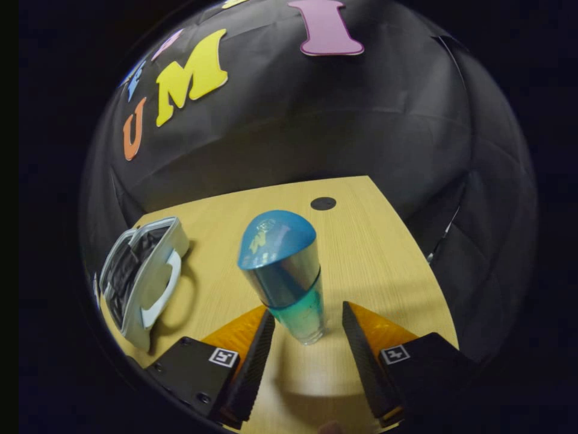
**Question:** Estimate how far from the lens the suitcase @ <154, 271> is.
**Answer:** 0.26 metres or so.

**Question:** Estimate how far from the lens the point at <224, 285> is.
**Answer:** The depth is 0.29 metres.

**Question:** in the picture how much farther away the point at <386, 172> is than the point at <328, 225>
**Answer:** Looks like 0.21 metres.

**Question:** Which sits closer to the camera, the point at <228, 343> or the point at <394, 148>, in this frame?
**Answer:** The point at <228, 343> is closer.

